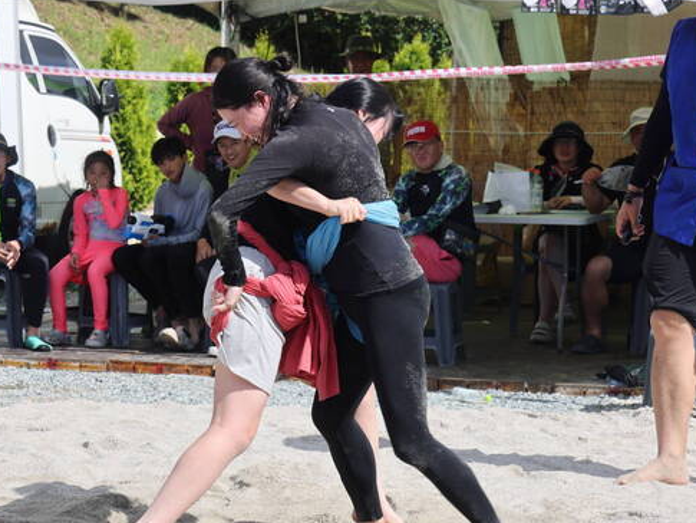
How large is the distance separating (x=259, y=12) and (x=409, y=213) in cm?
432

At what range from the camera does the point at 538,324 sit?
27.4 ft

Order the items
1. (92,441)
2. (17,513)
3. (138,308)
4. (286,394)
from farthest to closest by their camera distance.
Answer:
1. (138,308)
2. (286,394)
3. (92,441)
4. (17,513)

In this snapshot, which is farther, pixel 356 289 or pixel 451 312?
pixel 451 312

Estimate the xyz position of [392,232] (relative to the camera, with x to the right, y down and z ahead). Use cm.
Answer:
(12, -8, 361)

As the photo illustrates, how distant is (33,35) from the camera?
1174 cm

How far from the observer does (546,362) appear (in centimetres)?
760

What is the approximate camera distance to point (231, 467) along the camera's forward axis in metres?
5.04

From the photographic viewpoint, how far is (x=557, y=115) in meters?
11.4

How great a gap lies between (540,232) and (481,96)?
2832 mm

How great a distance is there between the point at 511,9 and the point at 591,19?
2.25ft

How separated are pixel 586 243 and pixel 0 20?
510cm

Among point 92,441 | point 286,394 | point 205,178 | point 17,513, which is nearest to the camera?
point 17,513

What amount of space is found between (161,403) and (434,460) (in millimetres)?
3089

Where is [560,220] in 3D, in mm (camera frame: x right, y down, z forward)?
(1190, -229, 7513)

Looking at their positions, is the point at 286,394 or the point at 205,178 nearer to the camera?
the point at 286,394

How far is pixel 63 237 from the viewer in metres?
8.66

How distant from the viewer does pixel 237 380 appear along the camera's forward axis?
11.6 ft

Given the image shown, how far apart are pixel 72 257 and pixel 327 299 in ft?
15.4

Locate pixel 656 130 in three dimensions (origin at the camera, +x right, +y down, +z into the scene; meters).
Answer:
(1.10, -0.47, 4.82)

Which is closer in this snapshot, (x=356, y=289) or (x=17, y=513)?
(x=356, y=289)

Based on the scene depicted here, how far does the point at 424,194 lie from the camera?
25.0 feet

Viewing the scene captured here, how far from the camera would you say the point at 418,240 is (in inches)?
296
